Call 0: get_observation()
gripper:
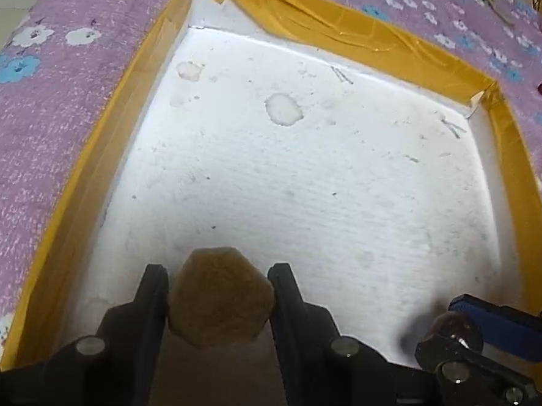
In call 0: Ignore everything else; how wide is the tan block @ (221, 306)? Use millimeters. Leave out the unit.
29
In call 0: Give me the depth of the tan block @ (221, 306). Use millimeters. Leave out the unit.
94
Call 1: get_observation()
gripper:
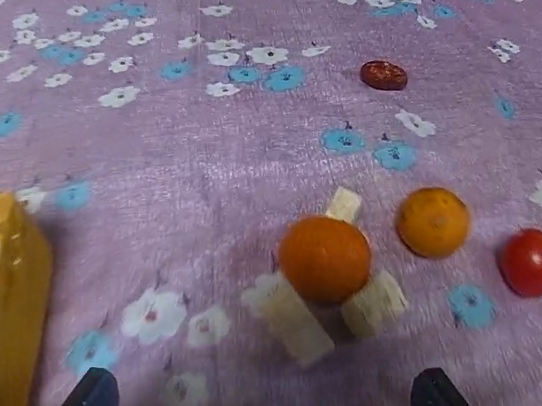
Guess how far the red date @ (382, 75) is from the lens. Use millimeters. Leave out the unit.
225
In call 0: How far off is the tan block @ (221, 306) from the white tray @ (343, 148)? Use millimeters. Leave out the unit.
129
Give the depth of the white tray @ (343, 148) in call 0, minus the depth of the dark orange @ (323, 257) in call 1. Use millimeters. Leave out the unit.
52
